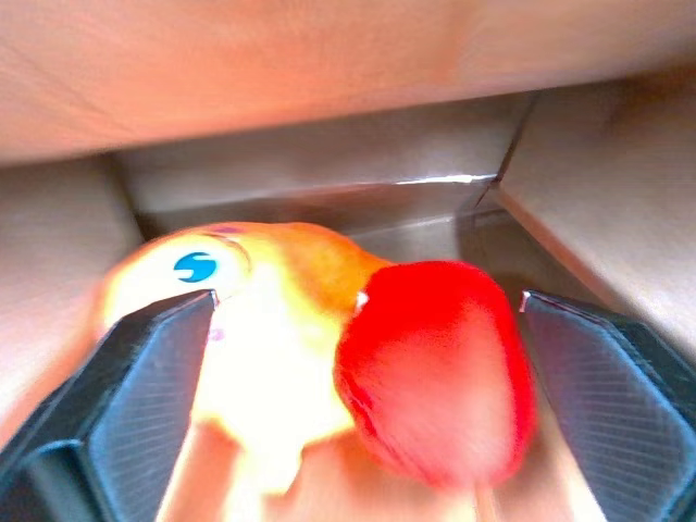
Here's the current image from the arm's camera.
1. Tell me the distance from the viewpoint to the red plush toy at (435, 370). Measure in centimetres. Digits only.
11.2
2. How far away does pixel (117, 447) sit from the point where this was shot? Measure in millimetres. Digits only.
63
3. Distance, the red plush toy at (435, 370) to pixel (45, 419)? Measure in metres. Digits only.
0.084
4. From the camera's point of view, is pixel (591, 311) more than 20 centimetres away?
no
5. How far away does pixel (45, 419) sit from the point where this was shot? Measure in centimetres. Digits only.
6.1
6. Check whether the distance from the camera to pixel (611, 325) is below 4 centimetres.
no
